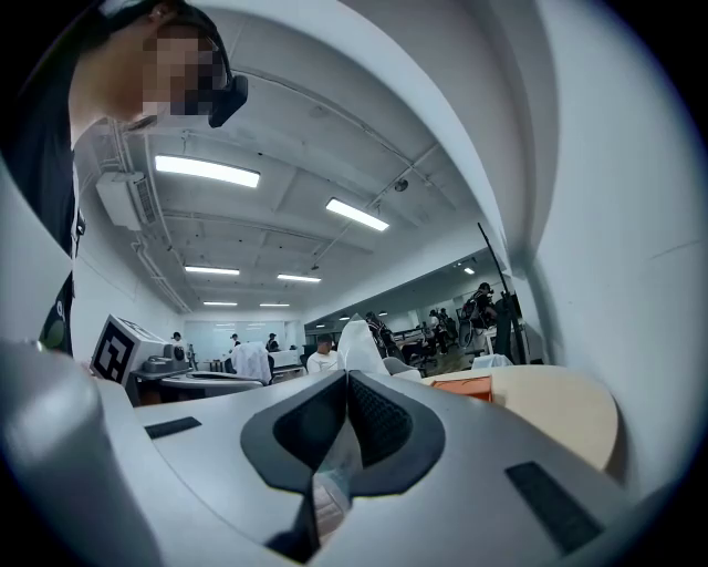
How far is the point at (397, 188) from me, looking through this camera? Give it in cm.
205.0cm

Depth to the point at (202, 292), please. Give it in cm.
485.4cm

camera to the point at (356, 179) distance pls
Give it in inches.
86.7in

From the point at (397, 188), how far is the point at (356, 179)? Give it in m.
0.616m

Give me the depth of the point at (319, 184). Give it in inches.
92.6in

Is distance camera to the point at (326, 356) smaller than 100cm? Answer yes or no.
No

